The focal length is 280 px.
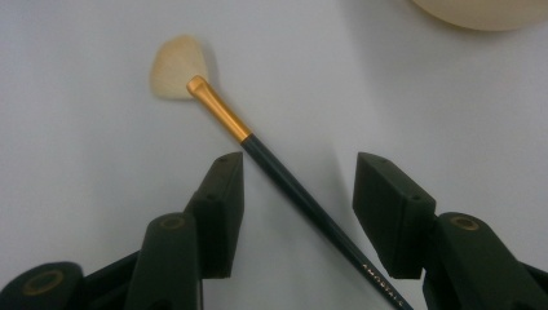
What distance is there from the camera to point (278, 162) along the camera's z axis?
125mm

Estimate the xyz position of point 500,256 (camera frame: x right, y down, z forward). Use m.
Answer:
(0.046, 0.020, 0.056)

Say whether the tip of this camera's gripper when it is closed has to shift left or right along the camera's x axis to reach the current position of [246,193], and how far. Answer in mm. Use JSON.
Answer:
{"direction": "left", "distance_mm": 21}

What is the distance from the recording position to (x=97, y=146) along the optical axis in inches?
5.02

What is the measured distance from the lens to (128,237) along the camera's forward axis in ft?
0.407

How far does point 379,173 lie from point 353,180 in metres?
0.045

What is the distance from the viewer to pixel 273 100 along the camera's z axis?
13.0 cm

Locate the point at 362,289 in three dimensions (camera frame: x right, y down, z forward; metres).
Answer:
(0.039, 0.060, 0.123)

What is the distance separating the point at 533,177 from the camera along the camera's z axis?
0.422ft

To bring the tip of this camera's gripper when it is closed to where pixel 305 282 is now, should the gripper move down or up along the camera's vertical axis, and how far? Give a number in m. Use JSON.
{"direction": "down", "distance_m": 0.050}

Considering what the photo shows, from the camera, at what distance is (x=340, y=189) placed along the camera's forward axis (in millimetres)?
127

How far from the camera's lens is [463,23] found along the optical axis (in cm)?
12.1

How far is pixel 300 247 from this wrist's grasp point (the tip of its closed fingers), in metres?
0.037

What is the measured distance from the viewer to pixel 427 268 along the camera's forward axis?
0.071 meters

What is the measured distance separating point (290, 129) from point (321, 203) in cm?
3.6

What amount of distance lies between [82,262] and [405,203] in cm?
13.4

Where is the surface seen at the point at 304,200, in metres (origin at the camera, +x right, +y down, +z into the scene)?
(0.013, 0.020, 0.122)

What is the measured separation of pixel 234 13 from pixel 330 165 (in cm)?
8.5

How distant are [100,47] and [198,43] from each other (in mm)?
46

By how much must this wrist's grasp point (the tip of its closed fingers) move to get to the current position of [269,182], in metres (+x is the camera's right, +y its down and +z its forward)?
(-0.011, 0.006, 0.015)

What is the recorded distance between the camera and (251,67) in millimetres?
131

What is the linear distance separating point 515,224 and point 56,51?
226mm
